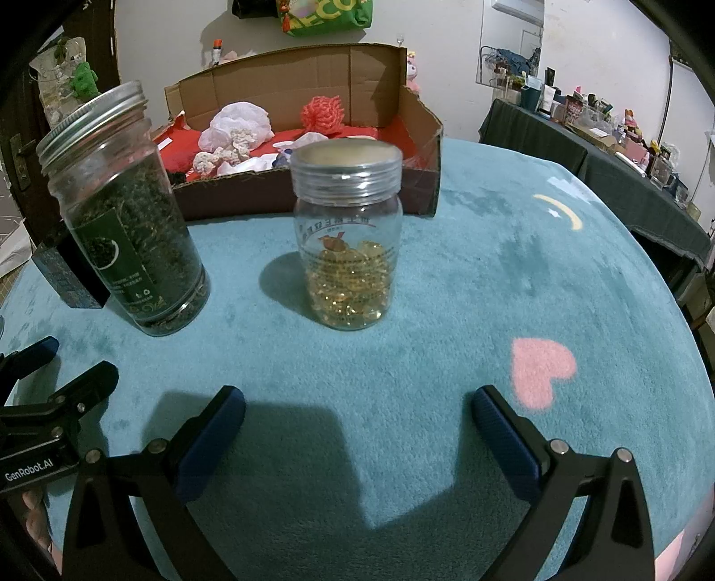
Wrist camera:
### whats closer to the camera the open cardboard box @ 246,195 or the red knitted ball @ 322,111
the open cardboard box

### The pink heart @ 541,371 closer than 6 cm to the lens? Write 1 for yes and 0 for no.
0

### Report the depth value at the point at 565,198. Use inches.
About 9.7 in from the camera.

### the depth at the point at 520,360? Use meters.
I'd estimate 0.118 m.

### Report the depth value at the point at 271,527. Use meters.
The point at 271,527 sits about 0.074 m away.

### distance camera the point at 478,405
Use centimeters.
Depth: 9.9 cm.

